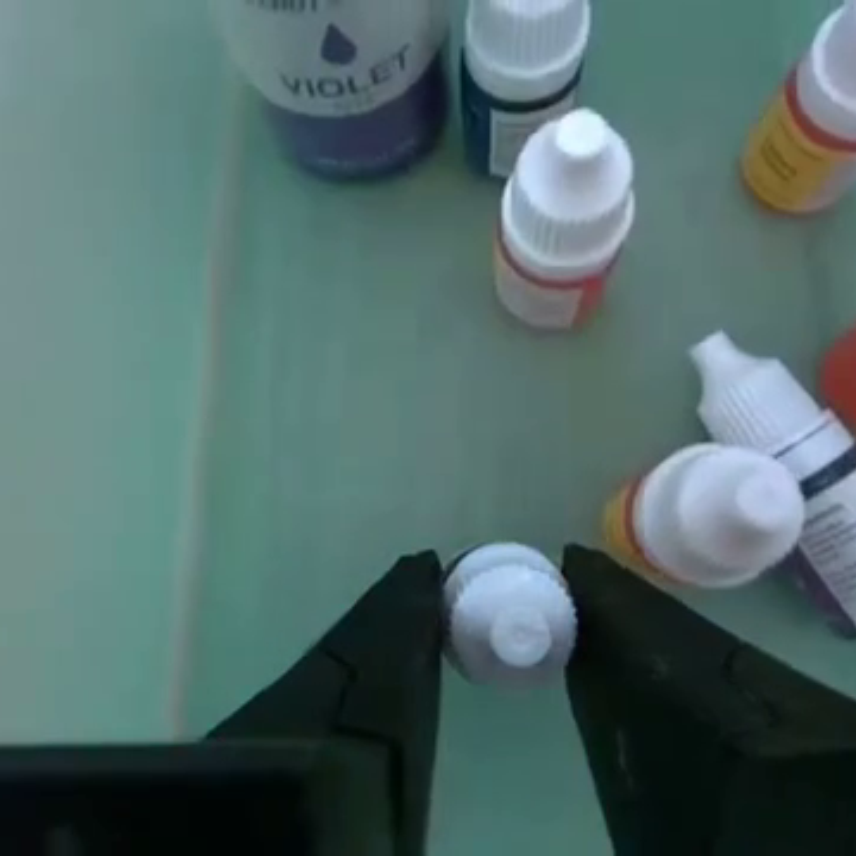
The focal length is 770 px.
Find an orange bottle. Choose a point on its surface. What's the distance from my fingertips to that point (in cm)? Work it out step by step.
Where the fingertips would meet: at (494, 571), depth ≈ 11.0 cm
Orange bottle: at (702, 510), depth ≈ 9.3 cm
Forward = object depth − fingertip depth = 9.3 − 11.0 = -1.7 cm
Right of the fingertips ≈ 2.4 cm
Down from the fingertips ≈ -1.0 cm
Distance = √(forward² + right² + down²) = √((-1.7)² + 2.4² + (-1.0)²) = 3.1 cm
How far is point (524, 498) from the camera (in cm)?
13.6
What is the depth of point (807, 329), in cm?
13.9
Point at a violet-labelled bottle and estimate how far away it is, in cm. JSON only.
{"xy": [348, 74], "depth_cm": 11.2}
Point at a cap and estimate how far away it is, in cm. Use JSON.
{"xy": [510, 598], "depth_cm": 8.7}
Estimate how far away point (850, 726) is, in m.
0.059
